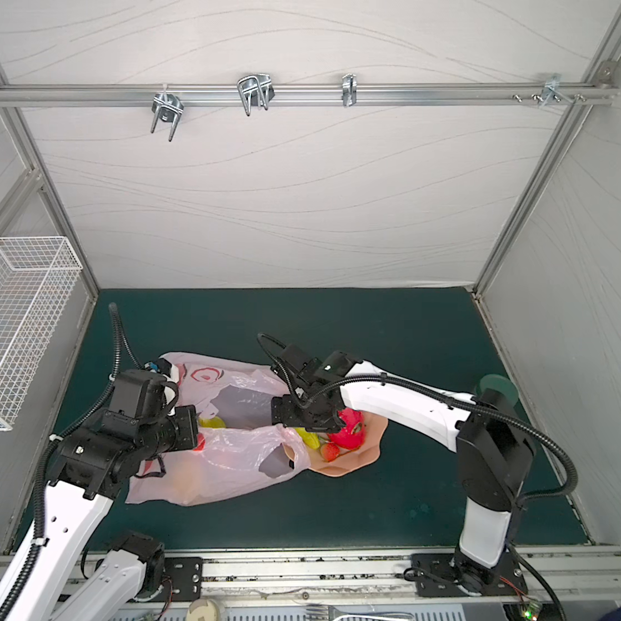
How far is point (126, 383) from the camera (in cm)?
52.6
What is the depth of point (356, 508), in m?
0.833
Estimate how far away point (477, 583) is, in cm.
65.4
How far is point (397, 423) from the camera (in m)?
0.567
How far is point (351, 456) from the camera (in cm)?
87.9
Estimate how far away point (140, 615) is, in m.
0.705
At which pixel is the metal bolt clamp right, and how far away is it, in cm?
(551, 89), 78.8 cm
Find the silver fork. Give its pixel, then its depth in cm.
(321, 613), 71.2 cm
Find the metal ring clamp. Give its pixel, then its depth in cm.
(349, 96), 80.2 cm
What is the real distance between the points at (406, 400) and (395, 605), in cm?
44.4
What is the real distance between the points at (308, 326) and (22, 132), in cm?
82.3
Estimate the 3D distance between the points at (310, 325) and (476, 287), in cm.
55.3
